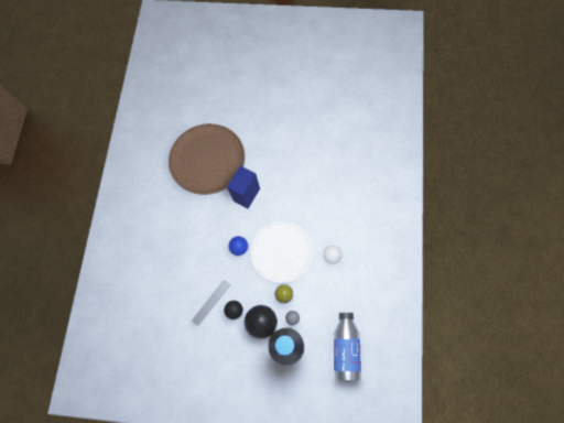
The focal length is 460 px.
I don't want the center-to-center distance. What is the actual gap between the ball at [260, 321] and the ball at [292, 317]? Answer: 1.8 cm
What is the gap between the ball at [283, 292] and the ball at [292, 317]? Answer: 1.6 cm
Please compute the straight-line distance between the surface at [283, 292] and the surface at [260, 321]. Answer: 7.7 cm
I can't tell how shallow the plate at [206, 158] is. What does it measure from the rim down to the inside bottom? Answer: 1.3 cm
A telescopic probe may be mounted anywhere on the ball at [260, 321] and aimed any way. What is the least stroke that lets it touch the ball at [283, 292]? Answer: 2.1 cm
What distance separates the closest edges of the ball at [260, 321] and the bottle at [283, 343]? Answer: 0.8 cm
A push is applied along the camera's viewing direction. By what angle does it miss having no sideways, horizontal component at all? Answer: 18°
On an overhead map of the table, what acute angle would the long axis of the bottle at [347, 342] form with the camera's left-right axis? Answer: 89°
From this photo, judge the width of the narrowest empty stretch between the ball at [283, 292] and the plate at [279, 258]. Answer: 0.7 cm
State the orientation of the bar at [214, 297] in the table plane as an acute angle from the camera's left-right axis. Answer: 53°
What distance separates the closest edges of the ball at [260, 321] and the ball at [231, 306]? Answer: 1.1 cm
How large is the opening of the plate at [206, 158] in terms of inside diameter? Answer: 17.1 cm
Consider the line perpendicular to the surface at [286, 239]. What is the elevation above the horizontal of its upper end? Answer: 90°
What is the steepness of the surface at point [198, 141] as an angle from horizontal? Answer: 1°
